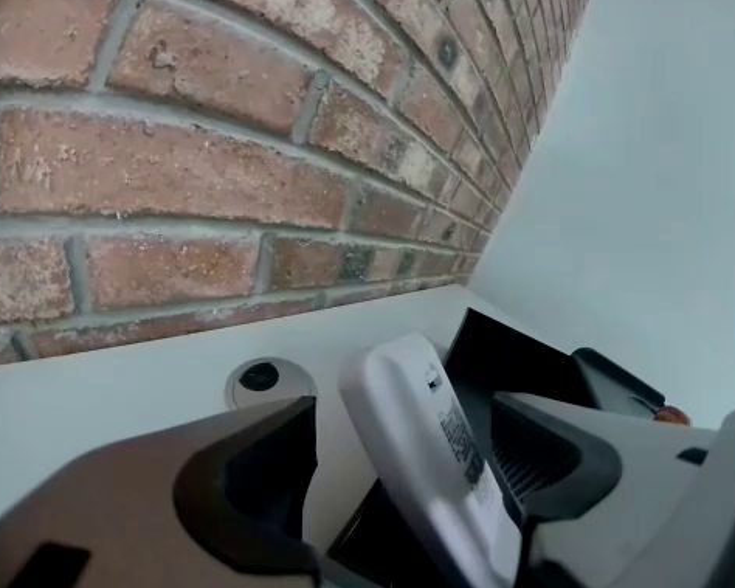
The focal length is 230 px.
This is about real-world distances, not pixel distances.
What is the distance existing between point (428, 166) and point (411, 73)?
10.3 centimetres

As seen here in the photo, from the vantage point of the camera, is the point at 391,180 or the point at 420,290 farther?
the point at 420,290

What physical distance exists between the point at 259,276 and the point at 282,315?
5.1cm

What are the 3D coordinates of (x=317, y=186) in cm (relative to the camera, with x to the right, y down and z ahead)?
(-4.0, -8.0, 16.9)

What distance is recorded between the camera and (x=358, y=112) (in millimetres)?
151

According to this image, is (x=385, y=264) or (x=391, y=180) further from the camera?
(x=385, y=264)

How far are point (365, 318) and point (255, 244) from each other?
14.3 centimetres

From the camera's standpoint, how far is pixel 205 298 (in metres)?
0.156

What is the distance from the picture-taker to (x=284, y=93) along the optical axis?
0.114 m

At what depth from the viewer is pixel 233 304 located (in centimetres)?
17.5

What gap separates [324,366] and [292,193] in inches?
5.22

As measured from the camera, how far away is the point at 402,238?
28.0 centimetres

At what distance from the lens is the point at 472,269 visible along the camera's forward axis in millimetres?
555

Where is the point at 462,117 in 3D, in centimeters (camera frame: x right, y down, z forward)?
(10.6, -21.2, 22.1)

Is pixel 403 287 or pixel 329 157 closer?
pixel 329 157

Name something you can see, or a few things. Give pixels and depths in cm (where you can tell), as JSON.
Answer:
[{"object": "cable grommet", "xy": [259, 379]}, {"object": "white remote control", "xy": [434, 460], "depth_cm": 5.9}]

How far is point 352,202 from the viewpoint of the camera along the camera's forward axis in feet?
0.658

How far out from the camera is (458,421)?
80mm
